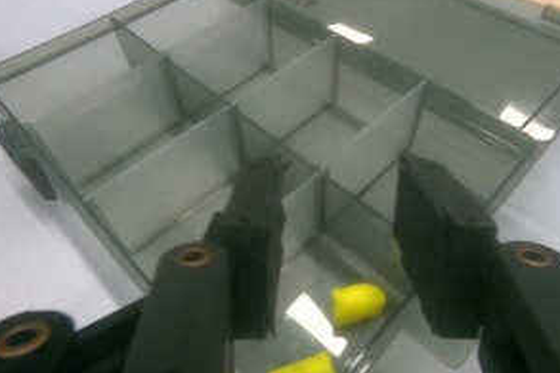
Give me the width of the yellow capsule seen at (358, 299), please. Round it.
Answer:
About 1 cm
